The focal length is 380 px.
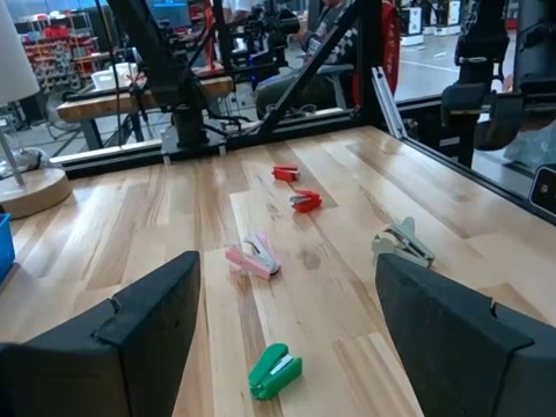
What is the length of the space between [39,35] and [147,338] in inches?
175.83

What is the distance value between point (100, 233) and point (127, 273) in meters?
0.125

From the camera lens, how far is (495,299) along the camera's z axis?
31.9cm

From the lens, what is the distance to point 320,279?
14.40 inches

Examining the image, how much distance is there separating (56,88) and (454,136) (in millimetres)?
4027

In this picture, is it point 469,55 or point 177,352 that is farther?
point 469,55

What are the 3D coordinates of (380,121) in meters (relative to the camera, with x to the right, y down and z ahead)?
(0.210, -0.180, 0.783)

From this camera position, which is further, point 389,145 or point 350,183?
point 389,145

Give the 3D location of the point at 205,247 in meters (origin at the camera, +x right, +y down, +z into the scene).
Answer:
(-0.086, 0.046, 0.440)

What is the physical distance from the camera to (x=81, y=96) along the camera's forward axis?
170.0 centimetres

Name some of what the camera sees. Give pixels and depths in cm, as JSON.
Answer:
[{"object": "green stapler", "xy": [275, 370], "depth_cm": 26.1}]

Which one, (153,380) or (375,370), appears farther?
(375,370)

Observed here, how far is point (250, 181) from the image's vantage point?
60.3 cm

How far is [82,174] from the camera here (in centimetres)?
71.5

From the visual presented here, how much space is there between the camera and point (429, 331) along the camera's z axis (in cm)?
8.2

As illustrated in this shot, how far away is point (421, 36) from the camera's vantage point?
4.238 m

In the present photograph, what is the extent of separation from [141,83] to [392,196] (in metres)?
1.540

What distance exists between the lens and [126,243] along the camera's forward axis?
468 millimetres
